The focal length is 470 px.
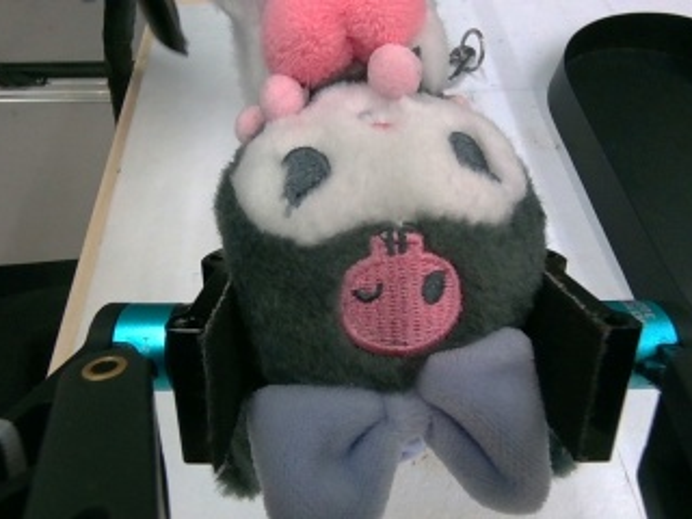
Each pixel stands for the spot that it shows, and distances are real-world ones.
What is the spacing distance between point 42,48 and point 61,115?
0.297 m

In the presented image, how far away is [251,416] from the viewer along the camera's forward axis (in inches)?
2.64

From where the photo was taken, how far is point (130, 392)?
2.39 inches

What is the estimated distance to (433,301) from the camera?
62 mm

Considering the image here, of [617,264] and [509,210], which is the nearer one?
[509,210]

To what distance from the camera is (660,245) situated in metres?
0.287

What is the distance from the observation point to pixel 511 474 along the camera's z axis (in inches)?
2.62

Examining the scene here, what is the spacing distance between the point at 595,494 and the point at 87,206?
1.205 m

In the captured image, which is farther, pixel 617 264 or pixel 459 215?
pixel 617 264

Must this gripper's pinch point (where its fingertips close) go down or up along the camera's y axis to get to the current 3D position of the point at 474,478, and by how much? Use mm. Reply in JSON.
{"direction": "down", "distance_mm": 24}

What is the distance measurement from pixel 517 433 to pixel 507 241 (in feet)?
0.087

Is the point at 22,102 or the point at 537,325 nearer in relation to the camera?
the point at 537,325

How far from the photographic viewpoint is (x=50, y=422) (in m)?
0.055

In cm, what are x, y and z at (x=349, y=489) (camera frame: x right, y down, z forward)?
(0.0, 3.0, 6.2)

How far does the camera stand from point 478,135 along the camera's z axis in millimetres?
68

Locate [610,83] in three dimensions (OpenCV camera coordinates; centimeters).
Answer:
(20.3, -13.5, 36.5)

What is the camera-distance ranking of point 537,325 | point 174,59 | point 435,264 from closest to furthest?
point 435,264 → point 537,325 → point 174,59

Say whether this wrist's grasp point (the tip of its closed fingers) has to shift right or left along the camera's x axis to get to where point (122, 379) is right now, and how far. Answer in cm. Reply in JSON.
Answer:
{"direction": "left", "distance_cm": 3.5}

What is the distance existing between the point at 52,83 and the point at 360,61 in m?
1.646

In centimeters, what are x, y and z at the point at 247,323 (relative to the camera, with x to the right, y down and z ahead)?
(-1.5, 1.0, 7.0)

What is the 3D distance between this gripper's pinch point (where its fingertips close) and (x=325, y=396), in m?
0.050

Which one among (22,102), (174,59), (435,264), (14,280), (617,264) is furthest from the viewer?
(22,102)

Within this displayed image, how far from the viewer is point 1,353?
0.365 m

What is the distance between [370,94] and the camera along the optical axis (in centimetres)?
6.8

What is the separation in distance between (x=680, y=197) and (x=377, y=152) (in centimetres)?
32.4

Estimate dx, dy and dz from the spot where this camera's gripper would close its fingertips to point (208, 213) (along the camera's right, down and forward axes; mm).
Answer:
(-90, -37, 178)

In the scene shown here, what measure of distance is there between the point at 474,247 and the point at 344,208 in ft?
0.059
